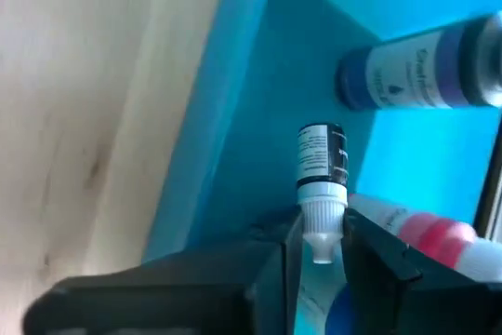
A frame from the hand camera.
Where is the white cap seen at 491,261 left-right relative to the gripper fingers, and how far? Right by 5.4 centimetres
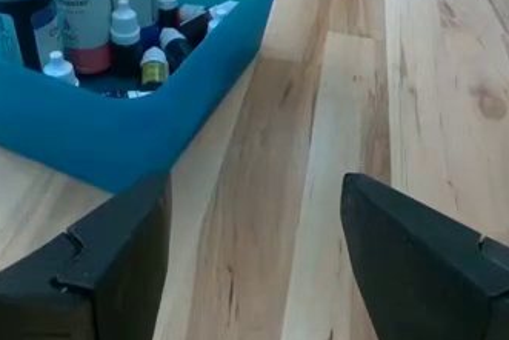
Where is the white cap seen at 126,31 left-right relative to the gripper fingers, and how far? Left by 6.5 centimetres
